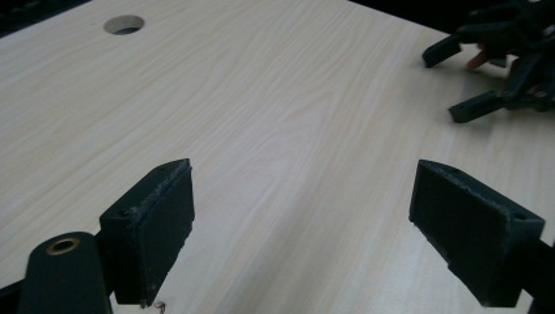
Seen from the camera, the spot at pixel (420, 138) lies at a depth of 27.9 cm.
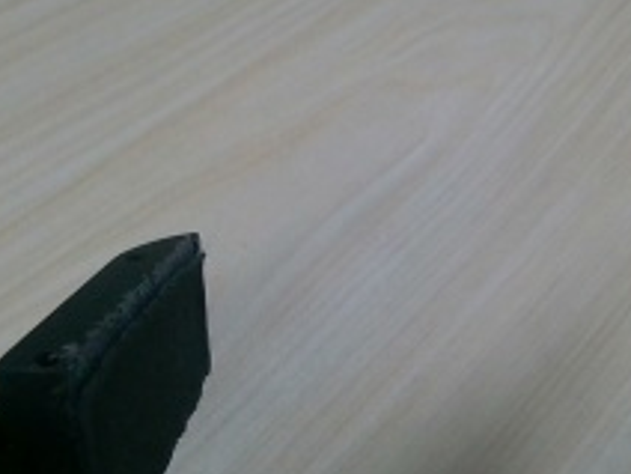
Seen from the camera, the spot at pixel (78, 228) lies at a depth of 17.9 cm.
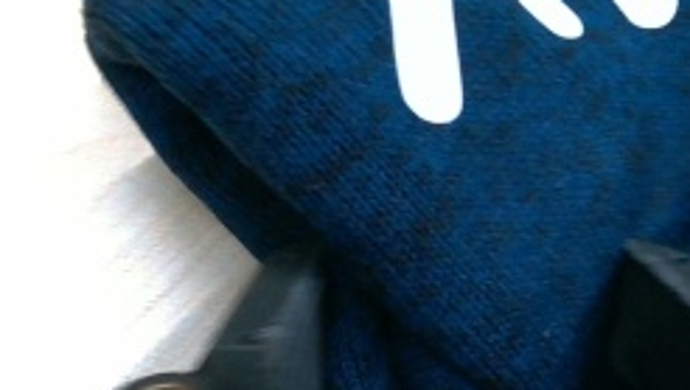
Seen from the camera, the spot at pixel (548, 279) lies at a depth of 8.2 cm.
